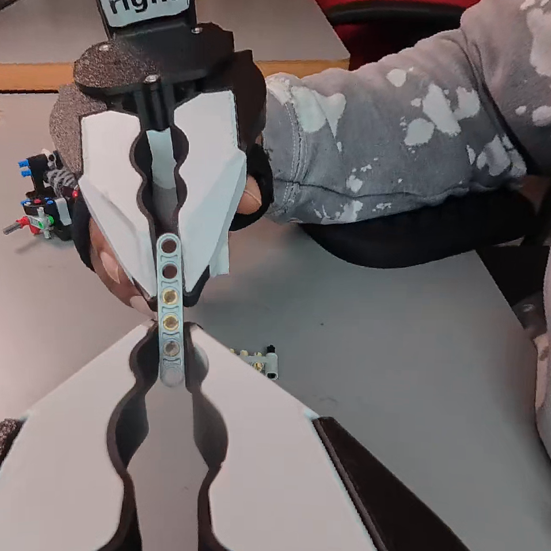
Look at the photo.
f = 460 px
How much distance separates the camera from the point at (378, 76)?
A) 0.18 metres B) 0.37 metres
B
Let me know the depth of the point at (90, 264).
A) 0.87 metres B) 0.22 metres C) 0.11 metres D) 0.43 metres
B
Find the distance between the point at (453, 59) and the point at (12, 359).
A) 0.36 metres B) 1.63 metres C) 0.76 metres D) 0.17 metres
A
